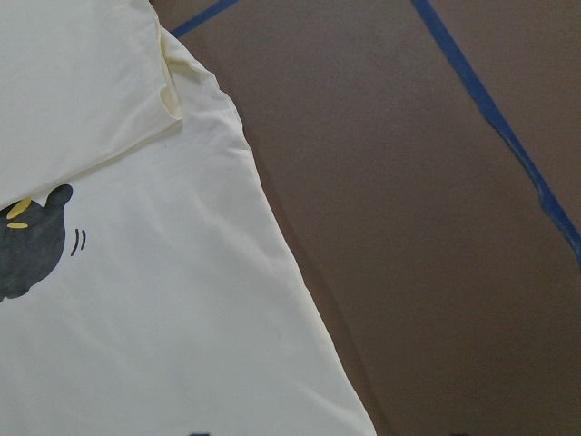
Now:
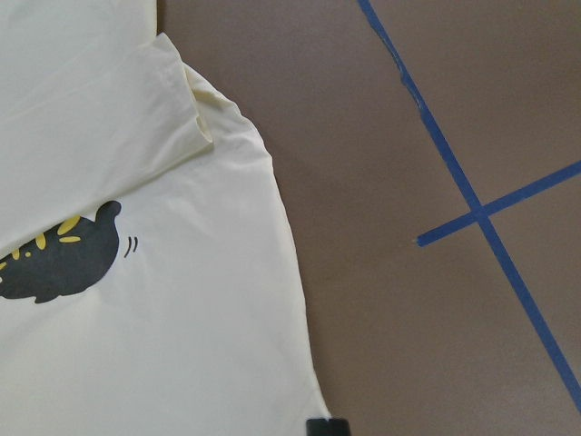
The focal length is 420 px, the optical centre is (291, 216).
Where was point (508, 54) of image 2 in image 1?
out of view
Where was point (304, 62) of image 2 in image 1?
[382, 173]
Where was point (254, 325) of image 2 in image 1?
out of view
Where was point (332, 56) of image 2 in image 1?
[425, 166]
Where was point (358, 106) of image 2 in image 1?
[467, 246]
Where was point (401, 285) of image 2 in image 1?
out of view
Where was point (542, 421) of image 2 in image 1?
out of view
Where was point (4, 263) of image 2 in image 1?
out of view
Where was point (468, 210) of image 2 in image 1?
out of view
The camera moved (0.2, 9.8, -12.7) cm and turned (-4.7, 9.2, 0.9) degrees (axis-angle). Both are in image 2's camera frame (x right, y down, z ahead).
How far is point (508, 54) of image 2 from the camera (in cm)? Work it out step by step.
Same point in image 1: out of view, so can't triangulate
Estimated depth ≈ 37.7 cm
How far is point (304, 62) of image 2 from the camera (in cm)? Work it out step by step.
Same point in image 1: (382, 173)
Lens distortion: small
Corrected for the turn = (382, 173) rotated by (4.7, -9.2, -0.9) degrees = (313, 138)
Disparity in y = 138 - 62 = 76 px
Pixels from centre = 138 - 216 = -78 px
Depth = (focal length * move down - pixels from centre * move ahead) / disparity = (420 * 9.8 - (-78) * (-12.7)) / 76 = (4116 - 990.6) / 76 = 3125.4 / 76 = 41.1 cm
